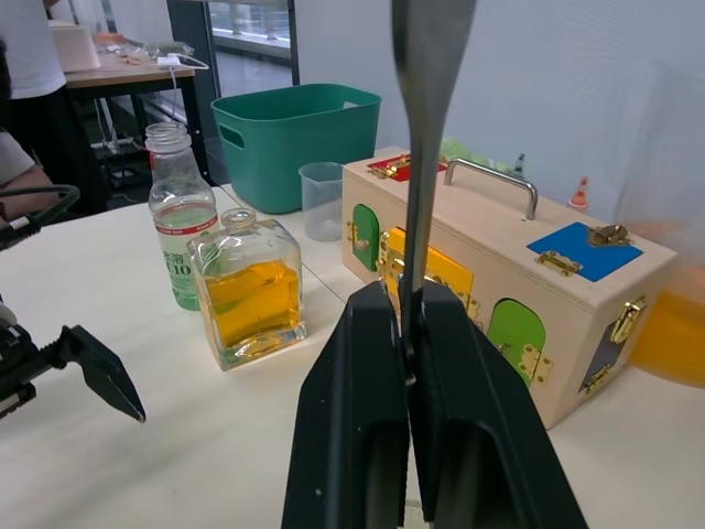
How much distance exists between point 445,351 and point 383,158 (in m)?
0.45

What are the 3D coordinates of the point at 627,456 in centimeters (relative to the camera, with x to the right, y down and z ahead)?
(21.1, 15.0, 32.4)

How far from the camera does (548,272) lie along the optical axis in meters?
0.31

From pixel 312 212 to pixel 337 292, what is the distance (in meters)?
0.13

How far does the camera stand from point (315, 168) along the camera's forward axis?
1.954 feet

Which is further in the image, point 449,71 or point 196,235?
point 196,235

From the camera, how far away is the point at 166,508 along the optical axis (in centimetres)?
29.0

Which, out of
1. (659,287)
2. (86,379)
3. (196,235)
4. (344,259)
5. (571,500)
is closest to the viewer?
(571,500)

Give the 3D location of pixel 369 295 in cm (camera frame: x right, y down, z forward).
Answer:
(0.3, 0.7, 8.2)

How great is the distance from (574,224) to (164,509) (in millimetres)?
386

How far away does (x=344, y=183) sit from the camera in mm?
490

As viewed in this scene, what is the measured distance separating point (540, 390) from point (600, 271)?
0.10 m

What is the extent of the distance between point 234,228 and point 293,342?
130 millimetres

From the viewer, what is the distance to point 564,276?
30.8cm

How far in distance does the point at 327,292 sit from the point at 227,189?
1.118 ft

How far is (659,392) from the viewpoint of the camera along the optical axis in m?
0.38

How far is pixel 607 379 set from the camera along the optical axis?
0.38 metres

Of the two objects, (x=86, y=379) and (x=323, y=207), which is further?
(x=323, y=207)

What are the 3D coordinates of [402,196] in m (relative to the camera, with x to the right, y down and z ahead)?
(0.050, -0.062, 0.420)

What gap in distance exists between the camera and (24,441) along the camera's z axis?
32.8 centimetres

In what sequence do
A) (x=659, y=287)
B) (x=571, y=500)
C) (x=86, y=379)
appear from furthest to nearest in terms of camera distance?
(x=659, y=287) > (x=86, y=379) > (x=571, y=500)

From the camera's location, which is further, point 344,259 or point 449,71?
point 344,259

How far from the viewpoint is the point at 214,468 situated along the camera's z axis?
12.42 inches
